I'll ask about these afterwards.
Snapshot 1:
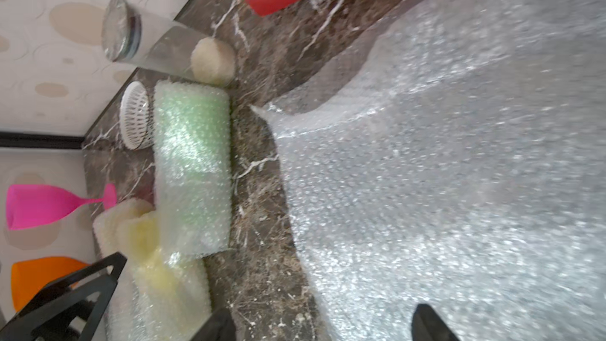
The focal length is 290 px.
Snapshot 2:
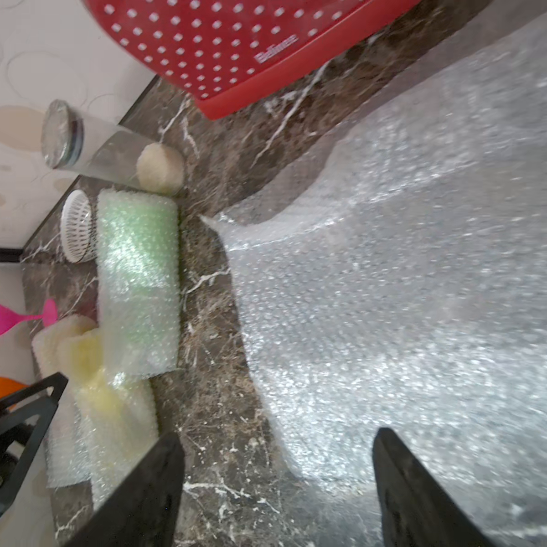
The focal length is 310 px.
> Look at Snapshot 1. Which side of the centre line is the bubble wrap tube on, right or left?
left
